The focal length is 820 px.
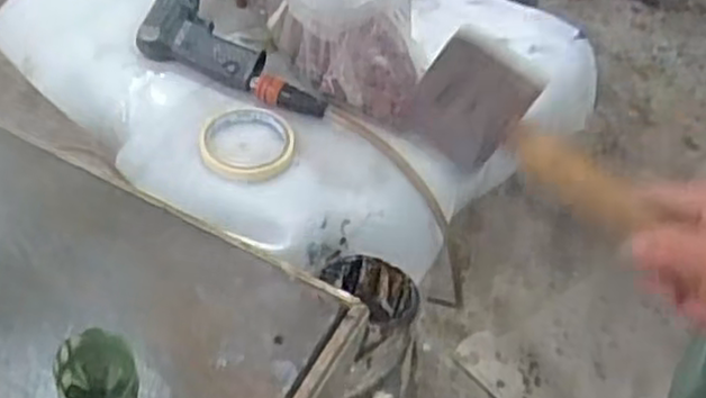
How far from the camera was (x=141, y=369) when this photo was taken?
1.946 feet

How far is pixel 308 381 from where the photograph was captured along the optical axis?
24.50 inches

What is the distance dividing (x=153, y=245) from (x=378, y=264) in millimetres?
212

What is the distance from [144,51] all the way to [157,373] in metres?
0.388

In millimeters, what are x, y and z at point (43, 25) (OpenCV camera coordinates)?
(-356, -200, 896)

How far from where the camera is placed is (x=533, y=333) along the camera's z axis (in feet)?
5.000

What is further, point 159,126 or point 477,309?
point 477,309

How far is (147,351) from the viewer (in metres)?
0.605

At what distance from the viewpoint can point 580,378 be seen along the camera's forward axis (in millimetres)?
1488

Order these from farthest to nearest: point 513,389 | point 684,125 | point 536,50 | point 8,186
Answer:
1. point 684,125
2. point 513,389
3. point 536,50
4. point 8,186

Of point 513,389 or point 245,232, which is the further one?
point 513,389

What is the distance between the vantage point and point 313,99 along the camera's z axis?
31.83 inches

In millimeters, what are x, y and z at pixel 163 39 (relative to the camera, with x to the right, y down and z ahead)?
(-198, -166, 829)

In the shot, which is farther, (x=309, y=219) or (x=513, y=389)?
(x=513, y=389)

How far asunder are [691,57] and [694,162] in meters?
0.383

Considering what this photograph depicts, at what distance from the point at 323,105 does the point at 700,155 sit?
1.358 m

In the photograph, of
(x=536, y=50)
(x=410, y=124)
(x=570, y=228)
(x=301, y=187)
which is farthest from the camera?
(x=570, y=228)

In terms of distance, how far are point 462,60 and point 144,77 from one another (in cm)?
41.9

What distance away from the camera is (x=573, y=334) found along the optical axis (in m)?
1.539

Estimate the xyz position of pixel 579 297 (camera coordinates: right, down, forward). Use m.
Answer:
(0.409, 0.178, 1.584)

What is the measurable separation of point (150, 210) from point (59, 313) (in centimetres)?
12.3

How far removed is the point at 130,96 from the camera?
32.99 inches

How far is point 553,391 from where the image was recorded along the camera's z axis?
1.459 metres
